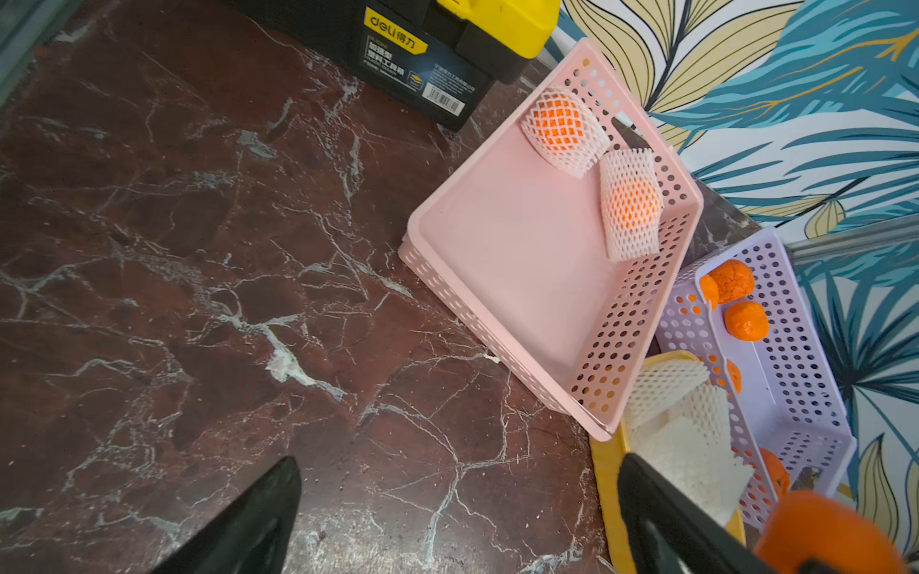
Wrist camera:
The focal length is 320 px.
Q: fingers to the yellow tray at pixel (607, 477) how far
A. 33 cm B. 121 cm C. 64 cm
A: A
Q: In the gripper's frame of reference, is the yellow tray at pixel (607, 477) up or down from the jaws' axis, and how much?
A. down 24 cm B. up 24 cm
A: A
